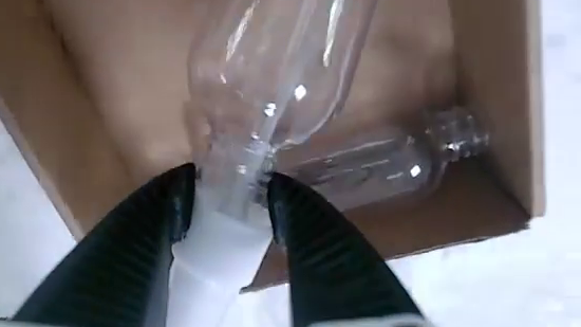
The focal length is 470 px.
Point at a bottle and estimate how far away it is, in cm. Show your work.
Location: (389, 163)
Opposite edges: (380, 130), (401, 196)
Span in pixels = √((401 − 380)² + (196 − 130)²) = 69 px
Real span ≈ 2.9 cm
Distance from the camera = focal length × real span ÷ span in pixels = 470 × 2.9 ÷ 69 = 19.8 cm
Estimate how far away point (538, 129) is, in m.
0.15
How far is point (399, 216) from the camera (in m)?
0.19
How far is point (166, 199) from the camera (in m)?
0.12
